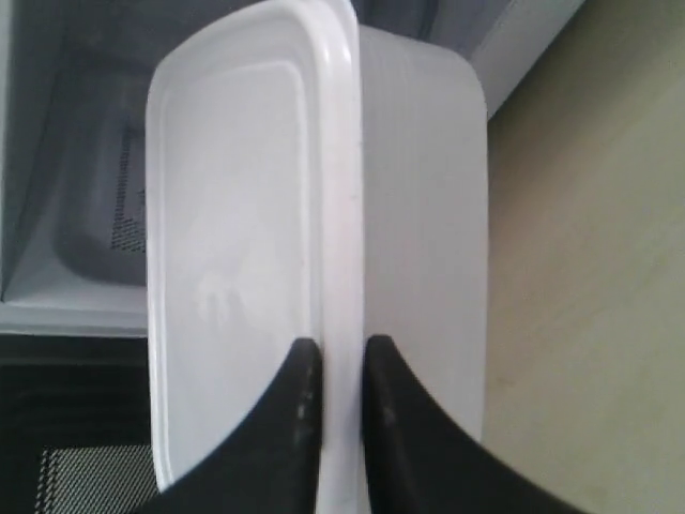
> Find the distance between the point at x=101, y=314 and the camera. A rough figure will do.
About 0.34 m
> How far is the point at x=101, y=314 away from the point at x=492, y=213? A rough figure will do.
About 0.25 m
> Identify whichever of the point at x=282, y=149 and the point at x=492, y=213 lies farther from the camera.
The point at x=492, y=213
